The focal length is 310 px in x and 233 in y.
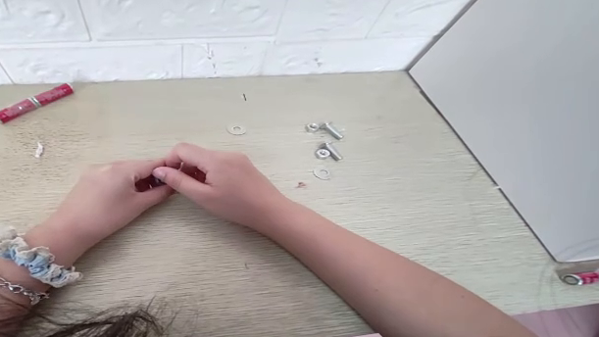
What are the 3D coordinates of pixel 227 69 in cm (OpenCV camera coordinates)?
(-9.2, -16.0, 42.4)

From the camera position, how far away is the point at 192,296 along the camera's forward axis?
22.5 centimetres

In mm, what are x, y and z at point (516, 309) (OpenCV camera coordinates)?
(191, 171, 329)

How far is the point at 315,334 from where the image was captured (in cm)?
24.0

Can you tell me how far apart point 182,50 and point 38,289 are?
0.357 metres

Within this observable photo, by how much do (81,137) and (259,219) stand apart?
22.9 centimetres

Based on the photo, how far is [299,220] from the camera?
24.9 cm

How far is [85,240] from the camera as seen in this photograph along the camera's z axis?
195 millimetres

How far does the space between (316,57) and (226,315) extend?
16.20 inches

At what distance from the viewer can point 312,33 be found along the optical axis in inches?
16.70

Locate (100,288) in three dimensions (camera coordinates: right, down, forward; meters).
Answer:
(-0.157, 0.126, 0.204)

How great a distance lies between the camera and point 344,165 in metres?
0.387

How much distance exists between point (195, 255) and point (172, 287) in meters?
0.042

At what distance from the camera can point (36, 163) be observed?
26.0cm

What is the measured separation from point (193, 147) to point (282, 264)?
15.6cm

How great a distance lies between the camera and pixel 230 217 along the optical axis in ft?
0.811

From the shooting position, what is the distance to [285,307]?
9.72 inches

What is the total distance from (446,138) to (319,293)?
1.001ft
